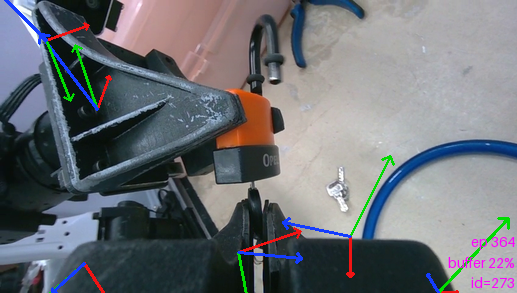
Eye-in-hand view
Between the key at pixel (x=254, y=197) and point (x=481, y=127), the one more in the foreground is the key at pixel (x=254, y=197).
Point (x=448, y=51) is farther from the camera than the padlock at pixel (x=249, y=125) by 15.7 centimetres.
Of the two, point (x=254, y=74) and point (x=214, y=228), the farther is point (x=214, y=228).
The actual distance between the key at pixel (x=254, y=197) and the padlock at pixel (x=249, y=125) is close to 3.6 centimetres.
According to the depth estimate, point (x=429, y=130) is 27.5 centimetres from the camera.
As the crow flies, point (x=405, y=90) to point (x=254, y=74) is 23.4 centimetres.
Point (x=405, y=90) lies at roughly 30.2 centimetres from the camera.
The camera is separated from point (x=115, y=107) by 13.4 centimetres.
